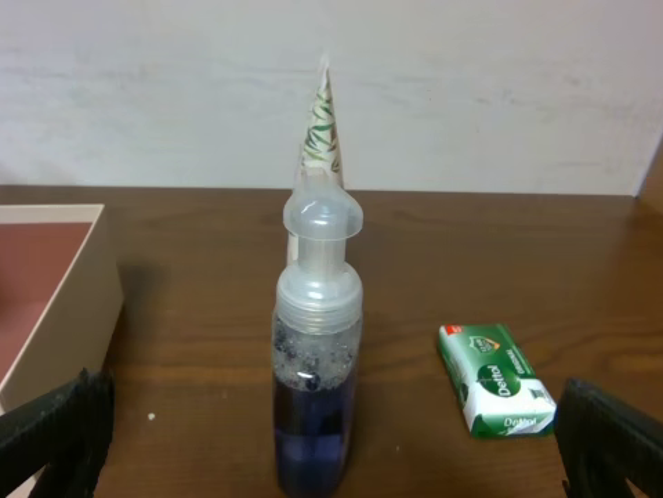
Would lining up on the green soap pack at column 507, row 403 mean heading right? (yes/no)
Yes.
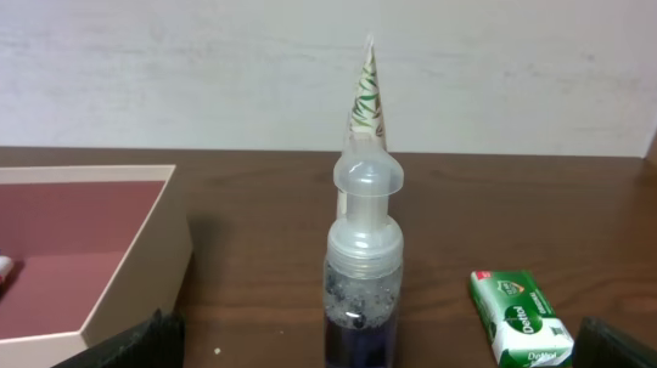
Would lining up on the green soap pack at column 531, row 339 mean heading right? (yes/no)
Yes.
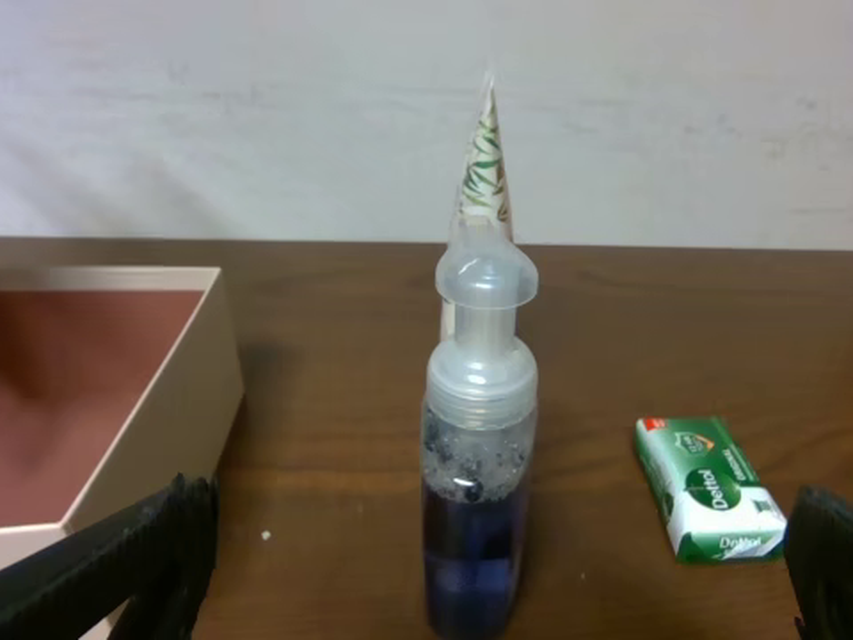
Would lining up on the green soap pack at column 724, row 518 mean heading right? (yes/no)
Yes.
